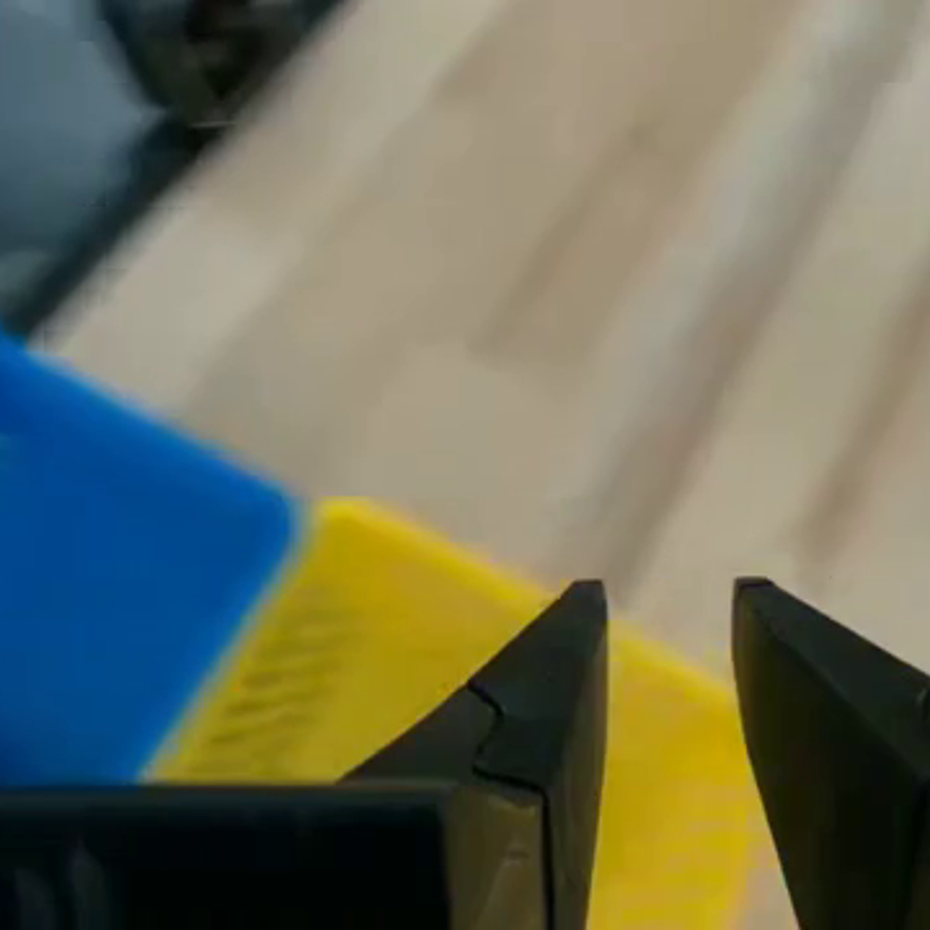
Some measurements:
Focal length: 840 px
- Suppose the robot wants the blue basket at pixel column 21, row 554 to leave its view as fast as possible. Should it rotate the camera left or right?
= right
- If the left and right halves of the photo were swapped, would the part of the blue basket at pixel column 21, row 554 end up in the right half?
= yes
